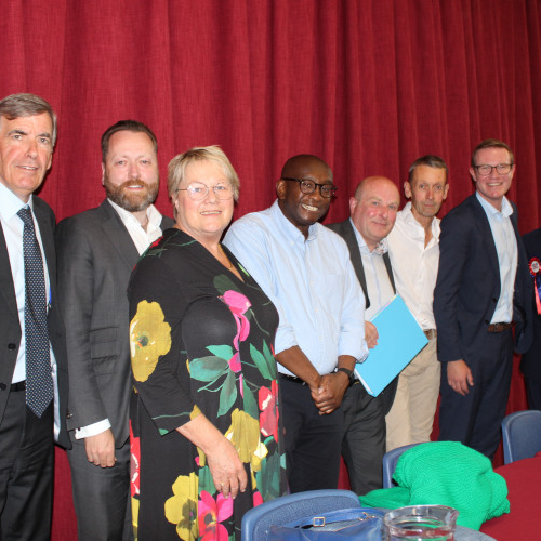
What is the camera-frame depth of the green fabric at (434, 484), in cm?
147.0
